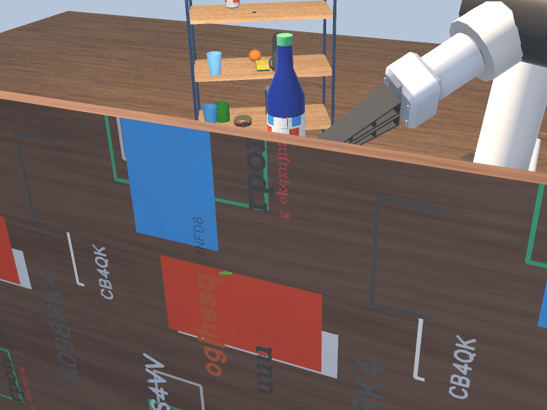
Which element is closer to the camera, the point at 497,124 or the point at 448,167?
the point at 448,167

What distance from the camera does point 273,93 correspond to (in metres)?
1.289

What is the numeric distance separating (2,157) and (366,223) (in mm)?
414

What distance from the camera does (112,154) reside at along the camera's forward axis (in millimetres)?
664

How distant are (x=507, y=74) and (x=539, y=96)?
0.156 feet

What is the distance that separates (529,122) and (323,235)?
0.395 metres

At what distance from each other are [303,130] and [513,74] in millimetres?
554

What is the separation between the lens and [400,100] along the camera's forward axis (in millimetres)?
657

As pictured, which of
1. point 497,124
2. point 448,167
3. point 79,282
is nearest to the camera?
point 448,167

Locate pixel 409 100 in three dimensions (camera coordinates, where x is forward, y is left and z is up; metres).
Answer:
(0.639, -0.130, 0.099)

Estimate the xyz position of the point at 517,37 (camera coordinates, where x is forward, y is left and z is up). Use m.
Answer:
(0.648, -0.235, 0.162)

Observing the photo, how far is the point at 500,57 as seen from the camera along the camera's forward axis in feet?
2.132

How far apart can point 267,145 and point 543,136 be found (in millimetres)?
2328

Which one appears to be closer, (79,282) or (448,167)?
(448,167)

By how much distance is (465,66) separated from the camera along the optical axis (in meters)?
0.656

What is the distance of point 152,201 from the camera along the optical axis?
67.0 centimetres

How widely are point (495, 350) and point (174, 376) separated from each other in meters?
0.374

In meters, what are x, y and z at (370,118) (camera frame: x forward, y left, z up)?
(0.649, -0.094, 0.084)

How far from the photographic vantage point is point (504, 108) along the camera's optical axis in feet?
2.788

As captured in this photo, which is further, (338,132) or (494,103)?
(494,103)

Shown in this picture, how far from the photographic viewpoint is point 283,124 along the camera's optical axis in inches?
51.36

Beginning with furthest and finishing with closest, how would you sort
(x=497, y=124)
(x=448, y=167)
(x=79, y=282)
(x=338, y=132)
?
(x=497, y=124)
(x=79, y=282)
(x=338, y=132)
(x=448, y=167)

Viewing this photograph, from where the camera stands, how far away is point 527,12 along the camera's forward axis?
24.97 inches
